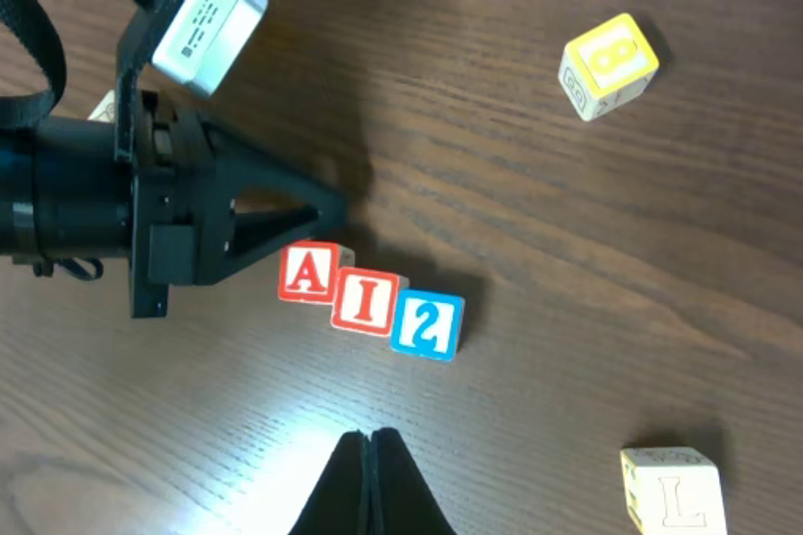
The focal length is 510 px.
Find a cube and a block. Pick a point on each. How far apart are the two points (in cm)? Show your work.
Cube: pixel (428, 310), depth ≈ 23.6 cm
Block: pixel (611, 62), depth ≈ 22.3 cm
Offset across the image ≈ 13.5 cm
Depth offset = 23.6 − 22.3 = 1.3 cm
Distance = √(offset across the image² + depth offset²) = √(13.5² + 1.3²) = 13.6 cm
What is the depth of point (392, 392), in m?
0.27
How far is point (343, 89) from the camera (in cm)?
28.7
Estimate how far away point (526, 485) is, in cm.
24.9
